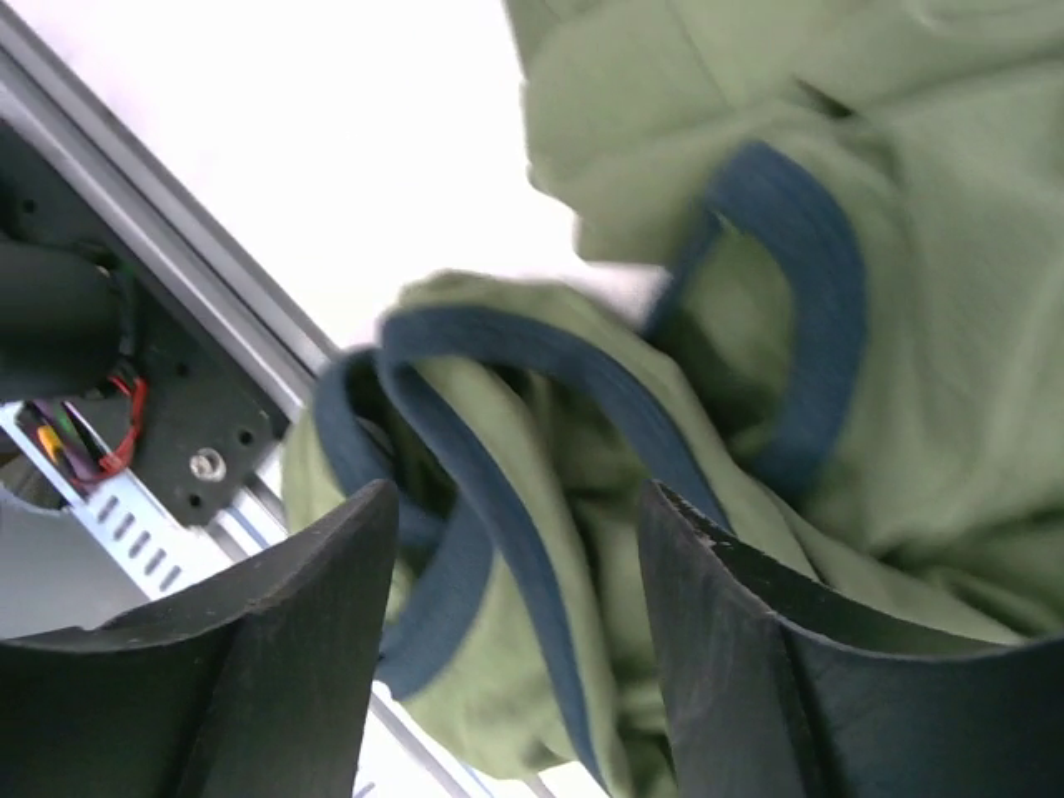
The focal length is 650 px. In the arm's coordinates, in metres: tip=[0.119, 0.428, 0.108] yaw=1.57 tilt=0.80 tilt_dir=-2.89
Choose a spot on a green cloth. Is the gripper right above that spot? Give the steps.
Green cloth: at (873, 228)
Spot straight below the gripper: (569, 446)
Gap right in the picture: about 0.075 m
Gap up in the picture: about 0.058 m
Picture right, in the arm's axes = (cos(yaw), sin(yaw)) = (cos(1.57), sin(1.57)) = (0.001, 1.000)
Picture up, in the arm's axes = (-sin(yaw), cos(yaw)) = (-1.000, 0.001)
Move = gap right * picture right + gap up * picture up = 0.075 * (0.001, 1.000) + 0.058 * (-1.000, 0.001) = (-0.058, 0.075) m
New position = tip + move = (0.119, 0.428) + (-0.058, 0.075) = (0.061, 0.503) m
Distance to move = sqrt((-0.058)^2 + 0.075^2) = 0.095 m
Lined up (within 0.02 m)? 0.095 >= 0.02, so no
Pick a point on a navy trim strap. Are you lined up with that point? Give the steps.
Navy trim strap: at (762, 192)
Spot straight below the gripper: (569, 446)
Gap right in the picture: about 0.053 m
Gap up in the picture: about 0.068 m
Picture right, in the arm's axes = (cos(yaw), sin(yaw)) = (cos(1.57), sin(1.57)) = (0.001, 1.000)
Picture up, in the arm's axes = (-sin(yaw), cos(yaw)) = (-1.000, 0.001)
Move = gap right * picture right + gap up * picture up = 0.053 * (0.001, 1.000) + 0.068 * (-1.000, 0.001) = (-0.068, 0.053) m
New position = tip + move = (0.119, 0.428) + (-0.068, 0.053) = (0.051, 0.481) m
Distance to move = sqrt((-0.068)^2 + 0.053^2) = 0.086 m
Lined up (within 0.02 m)? 0.086 >= 0.02, so no
